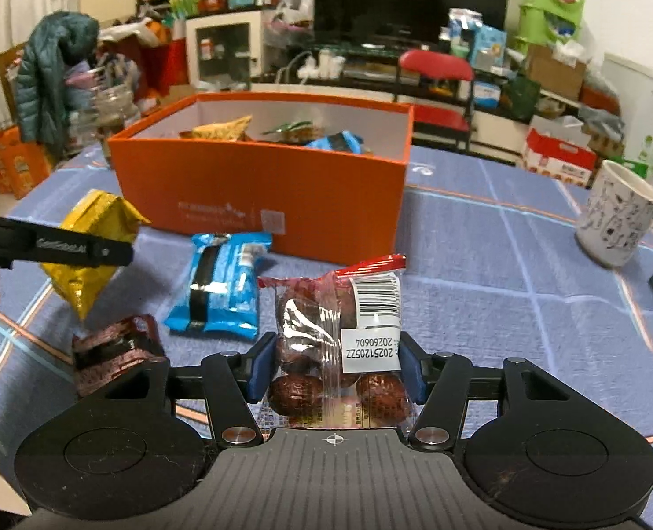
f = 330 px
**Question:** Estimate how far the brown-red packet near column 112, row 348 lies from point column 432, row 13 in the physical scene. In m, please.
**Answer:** 1.821

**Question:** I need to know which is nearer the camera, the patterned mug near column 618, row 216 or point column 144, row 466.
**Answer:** point column 144, row 466

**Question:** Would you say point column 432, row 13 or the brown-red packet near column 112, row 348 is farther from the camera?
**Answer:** point column 432, row 13

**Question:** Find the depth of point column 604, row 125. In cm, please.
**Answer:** 103.2

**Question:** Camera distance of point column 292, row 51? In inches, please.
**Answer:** 55.4

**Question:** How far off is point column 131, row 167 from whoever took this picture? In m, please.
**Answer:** 0.267

